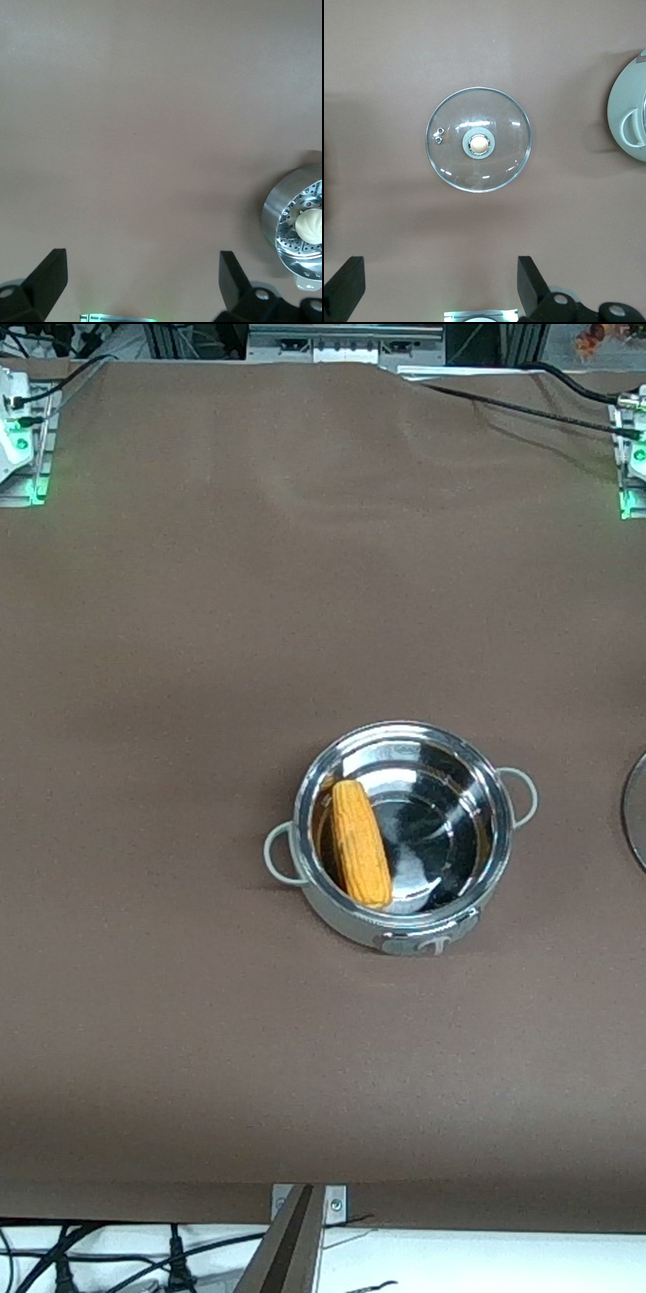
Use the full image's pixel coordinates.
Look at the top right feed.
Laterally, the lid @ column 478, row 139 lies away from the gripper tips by 5 cm right.
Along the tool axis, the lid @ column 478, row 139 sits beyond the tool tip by 40 cm.
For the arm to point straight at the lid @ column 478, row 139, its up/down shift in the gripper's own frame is 8 cm up.
